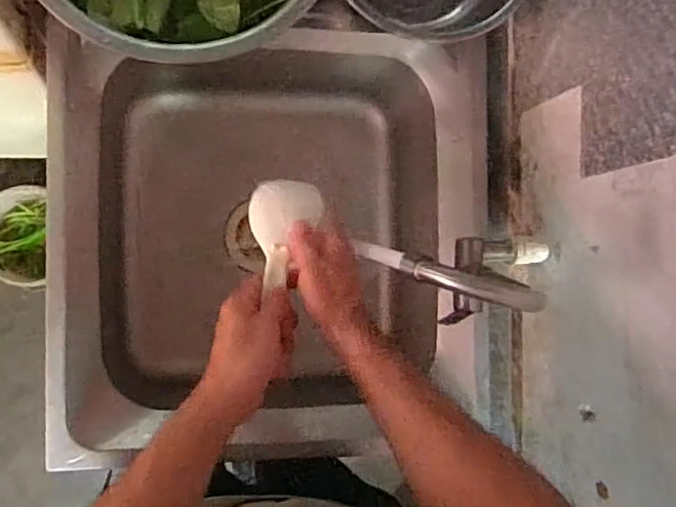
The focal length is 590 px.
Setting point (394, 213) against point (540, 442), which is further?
point (394, 213)

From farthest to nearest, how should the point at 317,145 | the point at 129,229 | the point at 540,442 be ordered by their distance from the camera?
1. the point at 317,145
2. the point at 129,229
3. the point at 540,442

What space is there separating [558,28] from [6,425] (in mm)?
1390

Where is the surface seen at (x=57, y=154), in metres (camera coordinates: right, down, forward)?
(-0.304, -0.108, 0.613)

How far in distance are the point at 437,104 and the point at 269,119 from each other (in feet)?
0.800

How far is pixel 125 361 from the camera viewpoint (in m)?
0.759

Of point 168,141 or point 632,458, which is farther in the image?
point 168,141

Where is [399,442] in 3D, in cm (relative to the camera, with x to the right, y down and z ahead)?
(4.8, 15.3, 48.5)

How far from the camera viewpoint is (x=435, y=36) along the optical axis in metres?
0.715

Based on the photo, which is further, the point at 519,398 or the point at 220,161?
the point at 220,161

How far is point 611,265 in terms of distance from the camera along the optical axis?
57.7cm

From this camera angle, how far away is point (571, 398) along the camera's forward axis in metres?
0.631

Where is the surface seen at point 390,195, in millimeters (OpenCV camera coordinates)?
(73, -84, 874)

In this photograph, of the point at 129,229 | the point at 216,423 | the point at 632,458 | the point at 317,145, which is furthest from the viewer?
the point at 317,145

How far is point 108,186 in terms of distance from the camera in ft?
2.487

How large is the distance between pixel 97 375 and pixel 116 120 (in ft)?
1.106

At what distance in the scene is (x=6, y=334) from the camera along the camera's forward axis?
4.352 feet

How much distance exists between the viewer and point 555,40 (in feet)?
2.209

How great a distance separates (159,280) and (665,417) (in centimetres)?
59.7

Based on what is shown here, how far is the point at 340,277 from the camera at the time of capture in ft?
1.724

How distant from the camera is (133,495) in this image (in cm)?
41.3

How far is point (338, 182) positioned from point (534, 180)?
28.5 cm

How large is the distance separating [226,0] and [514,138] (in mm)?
378
